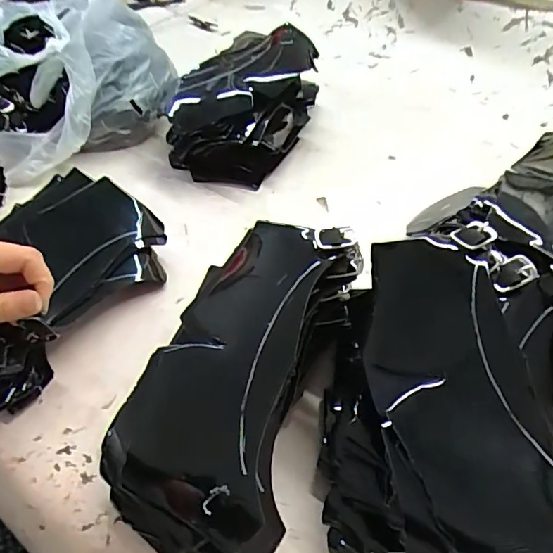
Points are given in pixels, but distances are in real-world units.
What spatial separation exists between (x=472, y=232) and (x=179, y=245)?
0.27 meters

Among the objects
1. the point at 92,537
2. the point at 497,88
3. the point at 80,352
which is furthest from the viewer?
the point at 497,88

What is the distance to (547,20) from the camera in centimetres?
61.4

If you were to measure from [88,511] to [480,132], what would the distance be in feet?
1.83

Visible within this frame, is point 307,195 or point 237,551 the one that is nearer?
point 237,551

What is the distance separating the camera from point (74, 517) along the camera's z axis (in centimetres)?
28.3

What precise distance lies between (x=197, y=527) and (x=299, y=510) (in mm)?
70

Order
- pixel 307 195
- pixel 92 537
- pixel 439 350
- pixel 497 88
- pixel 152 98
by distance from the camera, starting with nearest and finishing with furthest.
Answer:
pixel 92 537
pixel 439 350
pixel 307 195
pixel 152 98
pixel 497 88

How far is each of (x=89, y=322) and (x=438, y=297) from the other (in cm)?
25.6

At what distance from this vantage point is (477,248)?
0.29m

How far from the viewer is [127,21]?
1.899 ft

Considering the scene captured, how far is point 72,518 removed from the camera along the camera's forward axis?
0.28m

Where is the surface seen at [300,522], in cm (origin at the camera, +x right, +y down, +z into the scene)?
(1.4, 14.5, 28.7)

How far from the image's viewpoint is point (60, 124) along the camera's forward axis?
494 millimetres

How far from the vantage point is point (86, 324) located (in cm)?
37.3

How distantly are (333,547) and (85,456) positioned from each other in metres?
0.16

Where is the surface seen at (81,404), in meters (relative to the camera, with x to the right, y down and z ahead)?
(-0.132, 0.087, 0.332)

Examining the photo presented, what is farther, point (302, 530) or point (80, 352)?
point (80, 352)

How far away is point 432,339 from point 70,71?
0.43 m

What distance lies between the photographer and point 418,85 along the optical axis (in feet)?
2.30

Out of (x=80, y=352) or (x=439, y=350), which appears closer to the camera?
(x=439, y=350)

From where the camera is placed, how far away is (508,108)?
1.997 feet

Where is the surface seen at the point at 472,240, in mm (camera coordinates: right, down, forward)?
(116, -21, 289)
